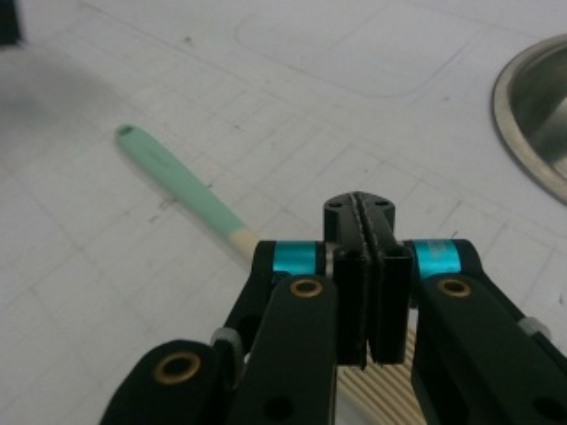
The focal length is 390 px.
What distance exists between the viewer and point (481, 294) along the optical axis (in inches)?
2.53

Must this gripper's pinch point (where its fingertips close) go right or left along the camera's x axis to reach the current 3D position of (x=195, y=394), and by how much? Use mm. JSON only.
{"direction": "left", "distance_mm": 29}

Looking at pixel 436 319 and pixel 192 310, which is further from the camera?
pixel 192 310

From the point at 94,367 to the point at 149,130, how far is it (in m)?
0.123

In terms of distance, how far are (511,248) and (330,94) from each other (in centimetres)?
12.1

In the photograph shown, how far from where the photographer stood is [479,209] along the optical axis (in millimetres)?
151

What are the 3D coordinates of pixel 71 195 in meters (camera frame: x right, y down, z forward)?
(-0.101, -0.008, 0.194)

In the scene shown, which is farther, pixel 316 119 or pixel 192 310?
pixel 316 119

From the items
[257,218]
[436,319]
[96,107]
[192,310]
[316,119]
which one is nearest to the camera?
[436,319]

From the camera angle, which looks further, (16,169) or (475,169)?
(16,169)

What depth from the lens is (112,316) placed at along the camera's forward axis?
15.2cm

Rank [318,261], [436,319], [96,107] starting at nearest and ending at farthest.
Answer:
[436,319], [318,261], [96,107]

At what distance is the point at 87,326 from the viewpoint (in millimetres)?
151

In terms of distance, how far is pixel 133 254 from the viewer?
0.167 m

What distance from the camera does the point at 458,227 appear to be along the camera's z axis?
0.485 ft

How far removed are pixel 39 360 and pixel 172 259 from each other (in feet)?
0.187

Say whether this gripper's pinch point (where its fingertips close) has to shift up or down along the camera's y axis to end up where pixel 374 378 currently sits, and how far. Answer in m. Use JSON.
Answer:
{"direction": "down", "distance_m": 0.042}

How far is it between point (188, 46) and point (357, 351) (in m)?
0.241

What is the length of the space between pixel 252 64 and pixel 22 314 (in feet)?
0.566

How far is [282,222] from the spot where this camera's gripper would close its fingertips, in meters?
0.056

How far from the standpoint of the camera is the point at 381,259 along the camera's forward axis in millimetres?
74

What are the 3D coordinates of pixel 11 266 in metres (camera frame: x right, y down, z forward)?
(-0.116, 0.023, 0.174)

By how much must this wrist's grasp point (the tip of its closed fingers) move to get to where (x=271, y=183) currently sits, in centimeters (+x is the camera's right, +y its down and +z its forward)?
(-2.3, -2.0, 6.6)

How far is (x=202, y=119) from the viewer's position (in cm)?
21.2

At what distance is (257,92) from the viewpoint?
21.9cm

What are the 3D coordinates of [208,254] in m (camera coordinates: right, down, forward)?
(-0.030, 0.017, 0.161)

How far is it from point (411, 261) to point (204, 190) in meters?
0.125
